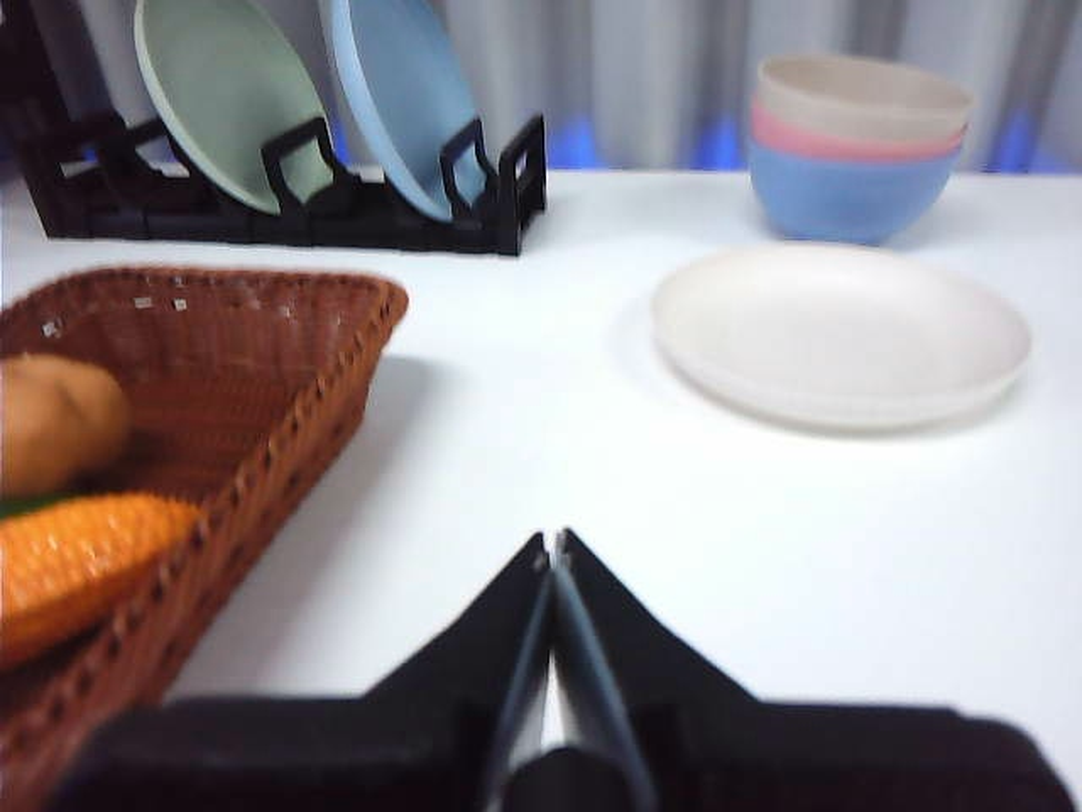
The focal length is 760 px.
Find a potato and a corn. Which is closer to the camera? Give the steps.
Potato: at (51, 418), depth ≈ 30.2 cm
Corn: at (76, 560), depth ≈ 25.3 cm
Depths: 25.3 < 30.2
Closer: corn
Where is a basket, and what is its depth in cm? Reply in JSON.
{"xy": [323, 400], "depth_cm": 30.9}
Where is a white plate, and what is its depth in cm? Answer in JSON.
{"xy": [841, 330], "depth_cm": 47.0}
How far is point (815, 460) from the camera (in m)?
0.37
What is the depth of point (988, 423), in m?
0.39
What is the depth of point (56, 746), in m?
0.18
